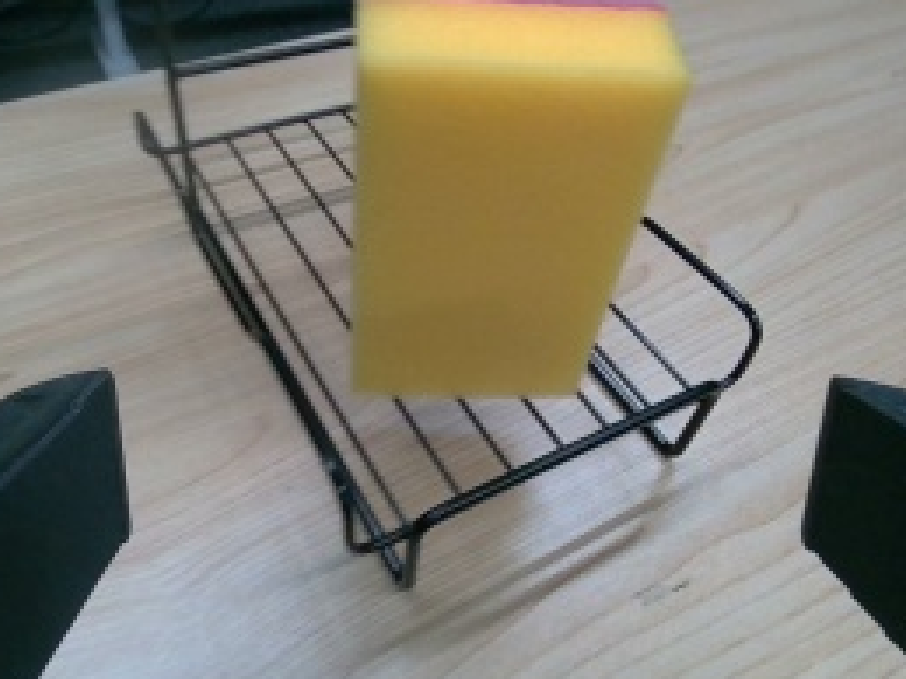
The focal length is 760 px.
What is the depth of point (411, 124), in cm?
16.4
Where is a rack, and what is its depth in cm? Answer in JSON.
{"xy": [411, 453], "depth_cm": 26.2}
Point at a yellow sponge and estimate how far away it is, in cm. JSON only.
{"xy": [519, 89], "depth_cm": 15.7}
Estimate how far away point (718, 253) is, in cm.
33.8
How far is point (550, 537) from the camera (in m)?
0.24
